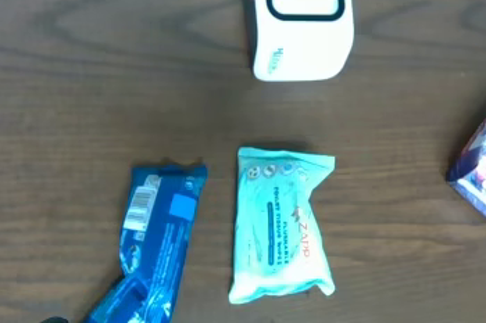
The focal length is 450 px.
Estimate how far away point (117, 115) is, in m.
0.388
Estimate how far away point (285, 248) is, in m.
0.343
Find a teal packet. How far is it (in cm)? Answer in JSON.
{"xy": [281, 265], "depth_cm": 34.2}
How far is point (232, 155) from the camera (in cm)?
40.1
